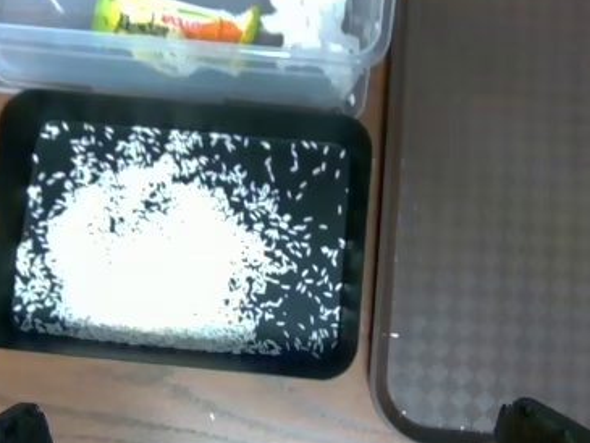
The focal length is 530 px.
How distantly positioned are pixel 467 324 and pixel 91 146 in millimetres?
318

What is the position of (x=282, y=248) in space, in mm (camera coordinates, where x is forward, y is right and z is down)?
(396, -10, 20)

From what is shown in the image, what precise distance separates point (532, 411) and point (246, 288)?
1.025ft

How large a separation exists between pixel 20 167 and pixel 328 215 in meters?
0.237

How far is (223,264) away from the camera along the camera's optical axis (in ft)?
1.288

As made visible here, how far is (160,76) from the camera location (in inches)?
14.15

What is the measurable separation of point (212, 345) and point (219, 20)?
0.246 m

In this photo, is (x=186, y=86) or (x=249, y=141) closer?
(x=186, y=86)

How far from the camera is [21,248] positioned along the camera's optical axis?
39.0 cm

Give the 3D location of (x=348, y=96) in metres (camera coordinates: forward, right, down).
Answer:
(0.371, 0.036, -0.087)

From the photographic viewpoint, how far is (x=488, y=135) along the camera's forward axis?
416 millimetres

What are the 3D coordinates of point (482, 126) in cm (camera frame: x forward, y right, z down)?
(41.8, 14.5, -7.3)

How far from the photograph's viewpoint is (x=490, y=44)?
16.95 inches

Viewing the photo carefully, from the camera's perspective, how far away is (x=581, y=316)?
15.55 inches

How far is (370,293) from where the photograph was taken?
1.283ft

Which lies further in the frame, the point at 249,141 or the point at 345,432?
the point at 249,141

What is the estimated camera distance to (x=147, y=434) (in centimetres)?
37.2

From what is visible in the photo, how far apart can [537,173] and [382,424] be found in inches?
8.78

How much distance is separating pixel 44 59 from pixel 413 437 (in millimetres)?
368

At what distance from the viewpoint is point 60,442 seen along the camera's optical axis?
37.0 centimetres

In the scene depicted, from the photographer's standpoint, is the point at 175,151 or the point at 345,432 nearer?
the point at 345,432
